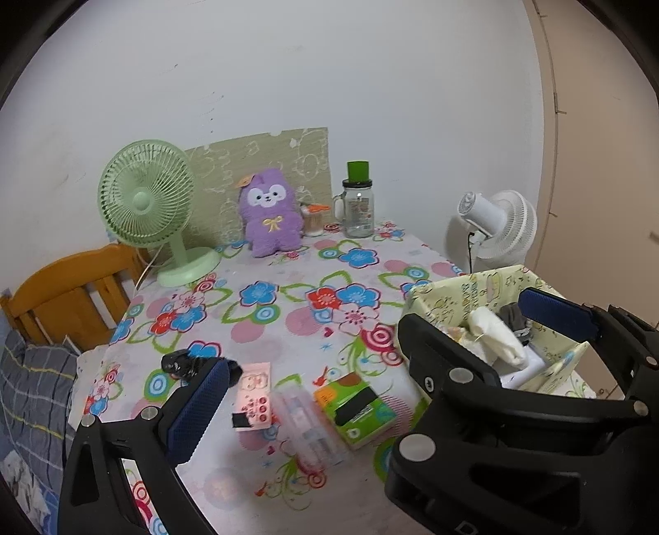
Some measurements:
If the robot exchanged the positions of the purple plush toy located at 266,205 and the green fan located at 147,182, would the green fan located at 147,182 appear on the left or right of the purple plush toy located at 266,205? -> Right
Asked which side of the purple plush toy located at 266,205 the green fan located at 147,182 is on, which answer would be a lie, left or right? -> Right
